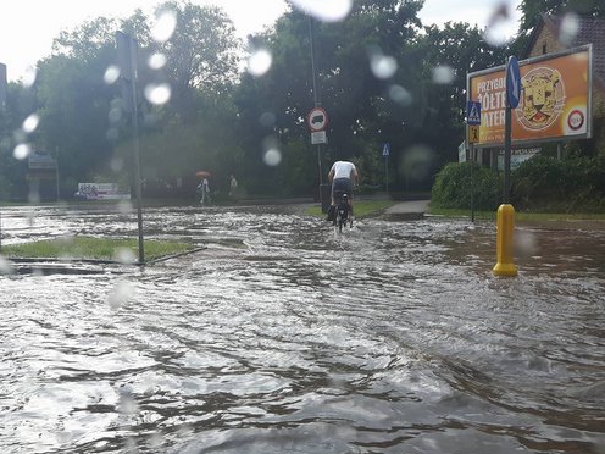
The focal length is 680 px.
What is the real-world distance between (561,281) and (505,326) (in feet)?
9.43

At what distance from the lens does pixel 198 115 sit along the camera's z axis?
5454 centimetres

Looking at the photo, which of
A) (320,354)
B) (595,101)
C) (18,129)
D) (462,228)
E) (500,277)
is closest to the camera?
(320,354)

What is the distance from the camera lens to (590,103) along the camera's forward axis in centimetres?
2361

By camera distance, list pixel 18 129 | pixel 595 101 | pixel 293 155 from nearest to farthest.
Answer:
pixel 595 101 → pixel 293 155 → pixel 18 129

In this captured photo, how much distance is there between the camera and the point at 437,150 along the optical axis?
54.8 metres

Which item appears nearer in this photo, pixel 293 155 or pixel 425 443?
pixel 425 443

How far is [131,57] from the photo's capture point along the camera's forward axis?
35.3 feet

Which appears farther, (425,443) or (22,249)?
(22,249)

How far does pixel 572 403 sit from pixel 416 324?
6.98ft

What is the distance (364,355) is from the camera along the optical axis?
4.83 meters

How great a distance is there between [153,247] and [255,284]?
4.66 meters

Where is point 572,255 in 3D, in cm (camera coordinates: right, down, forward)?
(430, 46, 1086)

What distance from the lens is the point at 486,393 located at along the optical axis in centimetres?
397

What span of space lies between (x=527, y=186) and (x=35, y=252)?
16208 mm

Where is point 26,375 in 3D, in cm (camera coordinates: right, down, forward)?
(-182, 97, 451)

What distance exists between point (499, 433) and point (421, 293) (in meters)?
4.13

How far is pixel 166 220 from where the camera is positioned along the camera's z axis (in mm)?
23330

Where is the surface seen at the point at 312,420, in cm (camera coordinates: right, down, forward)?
(5, 101, 357)

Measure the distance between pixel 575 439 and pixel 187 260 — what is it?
8410 mm

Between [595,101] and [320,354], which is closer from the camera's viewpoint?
[320,354]

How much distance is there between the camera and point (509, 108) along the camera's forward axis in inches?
379

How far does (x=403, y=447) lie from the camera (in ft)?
10.5
